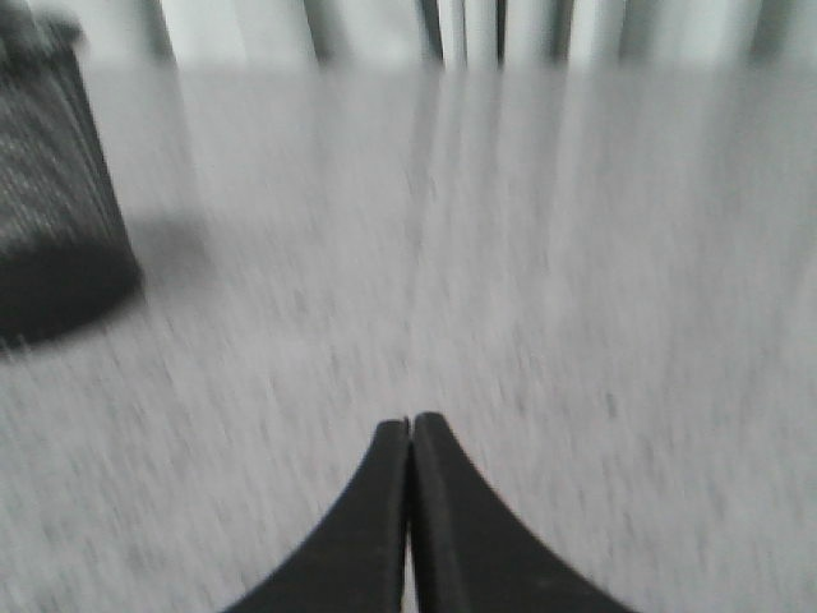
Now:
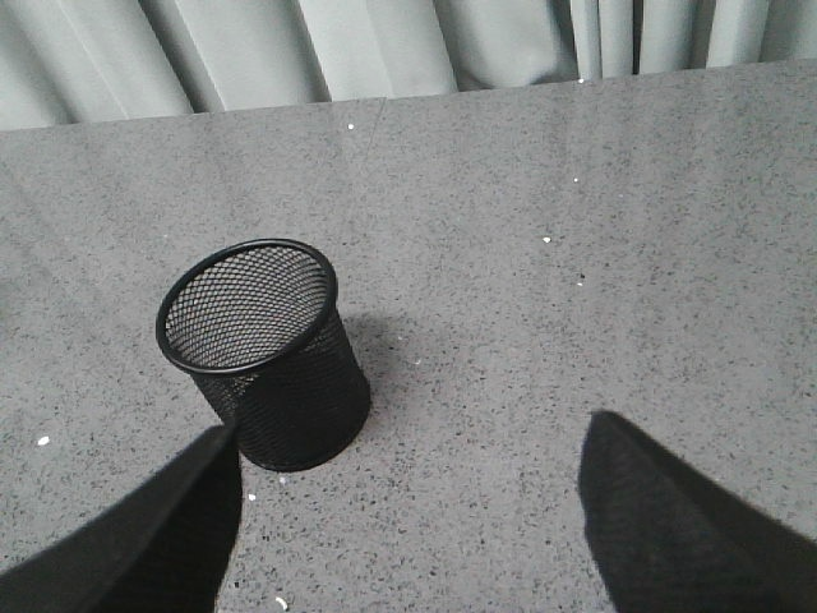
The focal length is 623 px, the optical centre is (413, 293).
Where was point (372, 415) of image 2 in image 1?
[140, 305]
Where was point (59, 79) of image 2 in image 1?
out of view
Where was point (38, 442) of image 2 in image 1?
out of view
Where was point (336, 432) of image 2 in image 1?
[73, 299]
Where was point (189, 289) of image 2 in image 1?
out of view
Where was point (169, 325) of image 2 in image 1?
out of view
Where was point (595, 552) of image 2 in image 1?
on the gripper
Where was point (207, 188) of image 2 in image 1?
hidden
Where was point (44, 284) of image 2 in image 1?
out of view
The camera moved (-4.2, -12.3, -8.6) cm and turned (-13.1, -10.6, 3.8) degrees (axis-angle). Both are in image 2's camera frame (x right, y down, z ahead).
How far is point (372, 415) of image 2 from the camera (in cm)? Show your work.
Same point in image 1: (140, 305)
Lens distortion: small
Without the rotation = (140, 305) rotated by (13.1, 10.6, -3.8) degrees = (262, 178)
Parallax in y = 178 - 415 = -237 px
Pixels from centre = 178 - 293 = -115 px
Depth = (focal length * move down - pixels from centre * move ahead) / parallax = (623 * (-12.3) - (-115) * (-8.6)) / (-237) = (-7662.9 - 989) / (-237) = -8651.9 / (-237) = 36.5 cm
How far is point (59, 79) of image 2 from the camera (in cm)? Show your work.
Same point in image 1: out of view, so can't triangulate
Depth by eye ~ 70.0 cm
